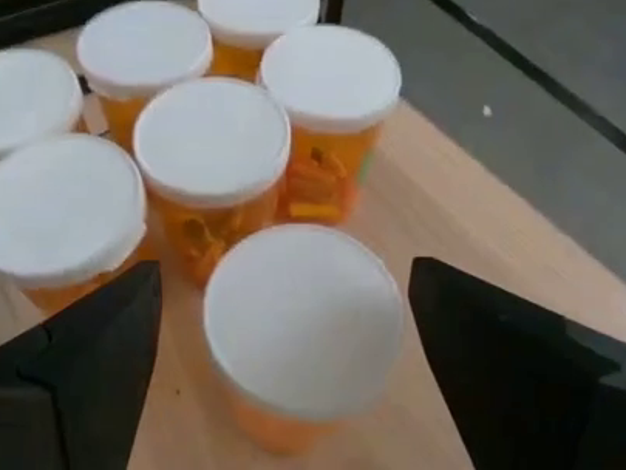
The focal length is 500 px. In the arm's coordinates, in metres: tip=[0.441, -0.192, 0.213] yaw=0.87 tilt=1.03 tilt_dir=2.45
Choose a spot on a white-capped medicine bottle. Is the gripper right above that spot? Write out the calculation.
White-capped medicine bottle: at (302, 330)
Spot straight below the gripper: (293, 291)
Gap right in the picture ≈ 0.001 m
Gap up in the picture ≈ -0.009 m
Picture right, in the arm's axes = (cos(yaw), sin(yaw)) = (cos(0.87), sin(0.87)) = (0.645, 0.764)
Picture up, in the arm's axes = (-sin(yaw), cos(yaw)) = (-0.764, 0.645)
Move = gap right * picture right + gap up * picture up = 0.001 * (0.645, 0.764) + (-0.009) * (-0.764, 0.645) = (0.008, -0.005) m
New position = tip + move = (0.441, -0.192) + (0.008, -0.005) = (0.449, -0.197) m
Length of the move = sqrt(0.008^2 + (-0.005)^2) = 0.009 m
Lined up (within 0.02 m)? 0.009 < 0.02, so yes
